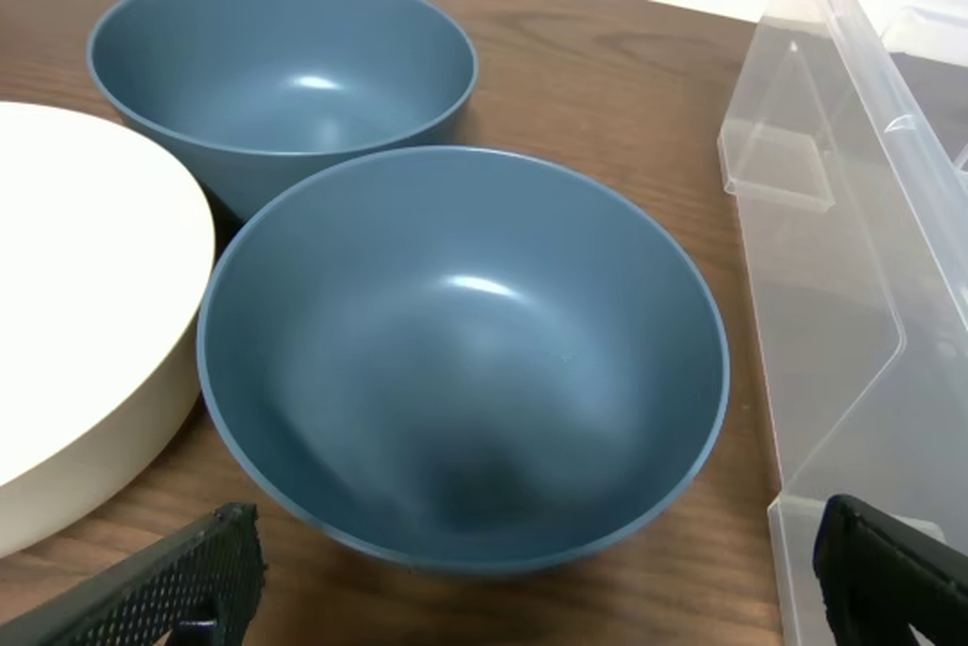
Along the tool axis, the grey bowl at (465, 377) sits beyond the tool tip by 0.14 metres.
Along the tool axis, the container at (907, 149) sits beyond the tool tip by 0.10 metres.
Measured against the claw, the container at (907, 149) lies right.
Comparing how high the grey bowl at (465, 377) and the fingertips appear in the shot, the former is higher.
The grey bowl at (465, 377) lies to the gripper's left.
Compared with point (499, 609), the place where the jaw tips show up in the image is higher.
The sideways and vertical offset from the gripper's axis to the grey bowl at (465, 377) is 0.03 metres to the left and 0.06 metres down.
